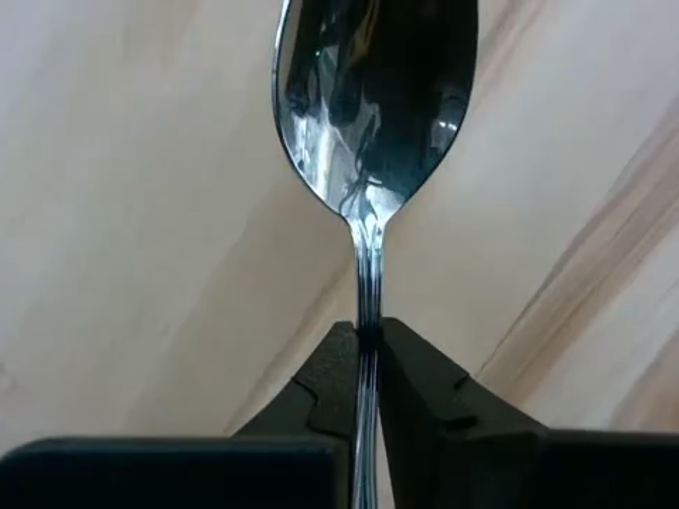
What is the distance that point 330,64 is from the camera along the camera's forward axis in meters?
0.105

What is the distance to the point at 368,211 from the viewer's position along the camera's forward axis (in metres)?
0.110

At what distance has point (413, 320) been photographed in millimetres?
142

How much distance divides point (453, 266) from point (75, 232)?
0.379 ft

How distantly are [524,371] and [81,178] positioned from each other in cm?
14.8

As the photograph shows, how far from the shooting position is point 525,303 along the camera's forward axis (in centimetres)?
14.3

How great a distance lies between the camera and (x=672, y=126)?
139 millimetres

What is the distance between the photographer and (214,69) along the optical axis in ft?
0.433

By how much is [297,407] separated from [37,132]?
0.122m

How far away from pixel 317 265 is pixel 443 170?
47mm

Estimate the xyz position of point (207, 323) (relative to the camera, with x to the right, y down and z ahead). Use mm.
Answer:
(-41, 21, 140)

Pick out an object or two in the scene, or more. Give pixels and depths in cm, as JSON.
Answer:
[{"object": "metal spoon", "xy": [378, 98], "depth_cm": 10.8}]

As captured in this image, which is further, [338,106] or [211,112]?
[211,112]

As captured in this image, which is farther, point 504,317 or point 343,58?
point 504,317

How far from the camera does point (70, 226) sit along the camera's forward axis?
0.135 metres

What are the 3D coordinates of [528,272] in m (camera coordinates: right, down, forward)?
(0.057, 0.005, 0.142)

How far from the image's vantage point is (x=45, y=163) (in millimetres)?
133
